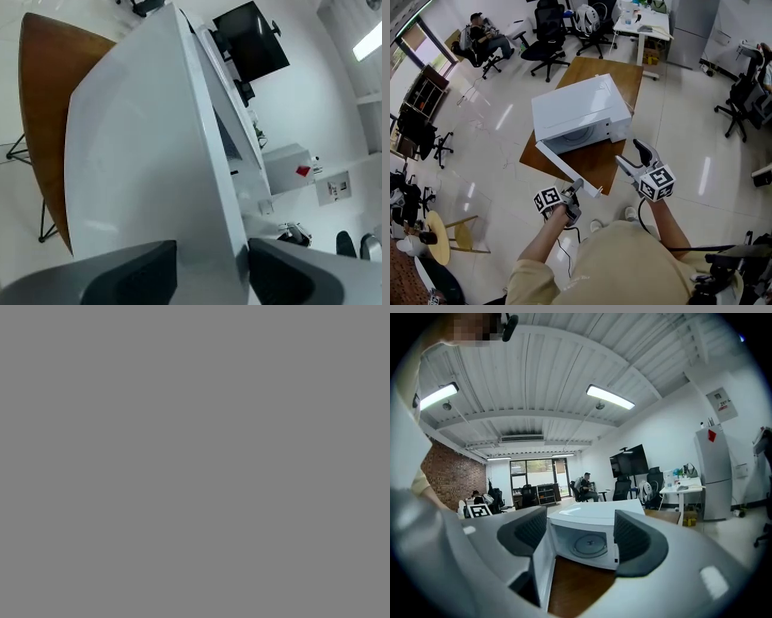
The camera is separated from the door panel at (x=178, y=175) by ten centimetres.
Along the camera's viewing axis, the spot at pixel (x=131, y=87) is thirteen centimetres out.
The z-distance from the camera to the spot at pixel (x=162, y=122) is eleven centimetres.
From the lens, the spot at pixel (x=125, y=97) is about thirteen centimetres away.
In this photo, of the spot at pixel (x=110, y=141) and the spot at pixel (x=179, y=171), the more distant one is the spot at pixel (x=110, y=141).
